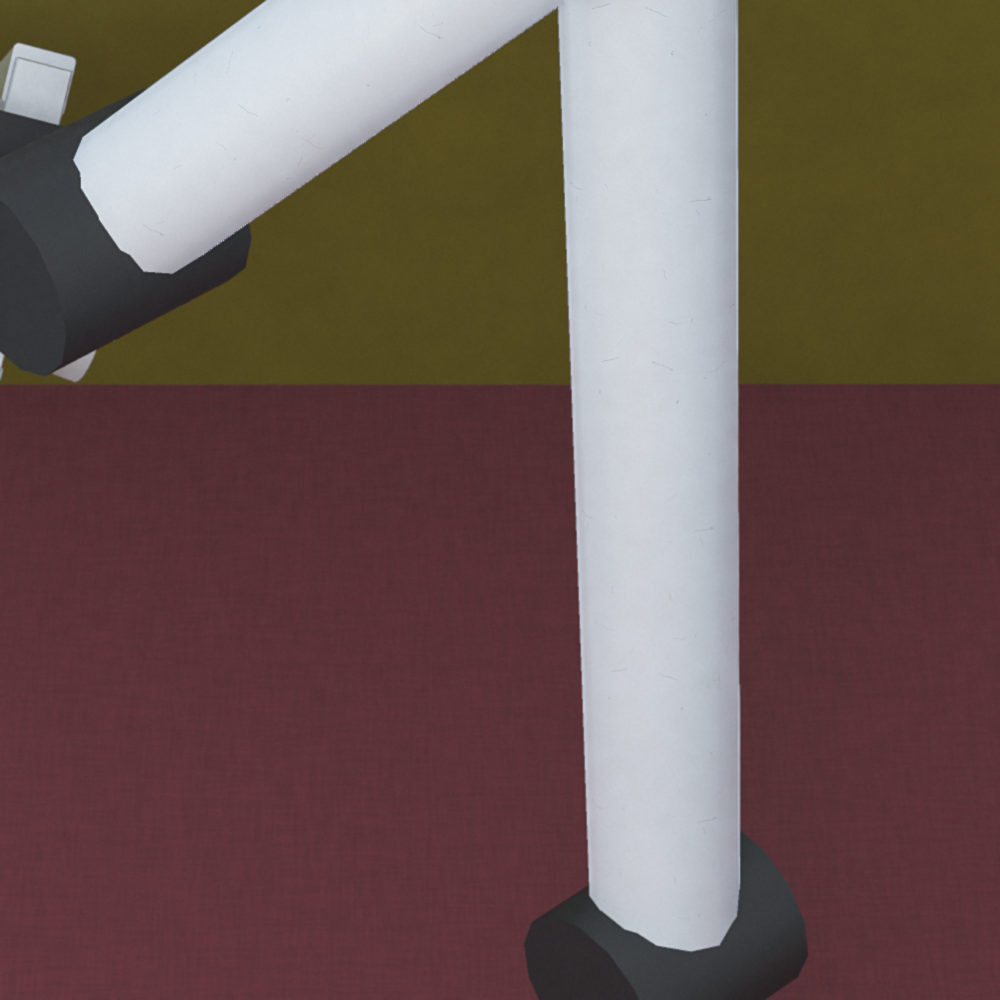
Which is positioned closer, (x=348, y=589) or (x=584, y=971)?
(x=584, y=971)

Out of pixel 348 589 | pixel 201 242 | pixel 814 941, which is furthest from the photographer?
pixel 348 589

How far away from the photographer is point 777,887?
1.28 meters

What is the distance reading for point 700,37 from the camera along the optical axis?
3.461ft

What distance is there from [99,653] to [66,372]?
148mm

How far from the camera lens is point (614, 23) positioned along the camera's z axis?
1050 mm

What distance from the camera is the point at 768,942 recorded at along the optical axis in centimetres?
127.8

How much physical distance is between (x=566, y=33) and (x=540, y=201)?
1.852 feet

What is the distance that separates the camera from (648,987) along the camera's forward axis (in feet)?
4.11

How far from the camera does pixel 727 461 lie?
1153mm

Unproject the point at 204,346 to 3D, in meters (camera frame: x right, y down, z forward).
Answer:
(-0.123, -0.064, 1.679)

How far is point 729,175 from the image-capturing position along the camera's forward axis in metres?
1.09

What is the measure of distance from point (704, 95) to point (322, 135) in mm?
109

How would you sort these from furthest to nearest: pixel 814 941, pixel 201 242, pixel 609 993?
pixel 814 941, pixel 609 993, pixel 201 242

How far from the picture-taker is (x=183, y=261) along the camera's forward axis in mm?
1151

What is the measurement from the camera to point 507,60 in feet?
5.19

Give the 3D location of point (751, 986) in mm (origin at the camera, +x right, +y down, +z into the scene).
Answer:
(80, 155, 1280)

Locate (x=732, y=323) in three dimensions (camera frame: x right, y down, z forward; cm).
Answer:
(6.5, -4.9, 112.5)

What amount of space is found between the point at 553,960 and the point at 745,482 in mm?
413

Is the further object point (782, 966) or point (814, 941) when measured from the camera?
point (814, 941)

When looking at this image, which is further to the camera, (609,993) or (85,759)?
(85,759)

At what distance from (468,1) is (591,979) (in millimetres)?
355

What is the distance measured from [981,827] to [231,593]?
313 millimetres
